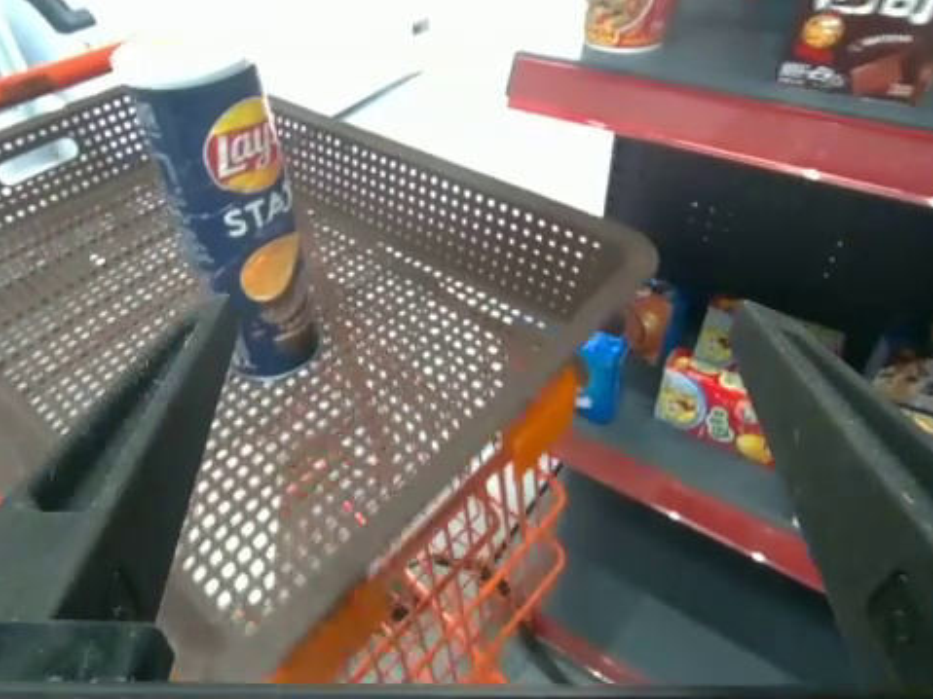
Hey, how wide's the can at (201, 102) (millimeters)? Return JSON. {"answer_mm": 58}
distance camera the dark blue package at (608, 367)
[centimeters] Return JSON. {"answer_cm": 69.7}
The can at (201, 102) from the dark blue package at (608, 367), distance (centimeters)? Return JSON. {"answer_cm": 51.9}
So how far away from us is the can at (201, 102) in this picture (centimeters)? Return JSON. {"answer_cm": 28.5}
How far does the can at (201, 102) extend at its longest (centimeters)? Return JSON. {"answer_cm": 19.6}
